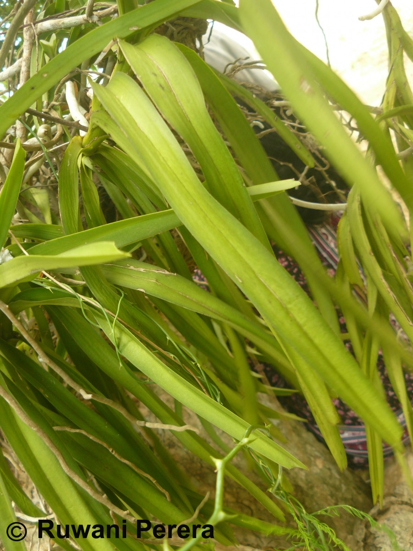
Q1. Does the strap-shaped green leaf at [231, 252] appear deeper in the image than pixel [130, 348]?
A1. No.

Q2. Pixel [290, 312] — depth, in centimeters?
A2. About 27.5 cm.

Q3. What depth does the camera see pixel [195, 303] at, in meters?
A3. About 0.384 m.

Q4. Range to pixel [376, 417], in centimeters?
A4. About 28.3 cm.

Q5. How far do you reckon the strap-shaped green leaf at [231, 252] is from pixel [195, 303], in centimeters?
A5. About 11.2 cm.

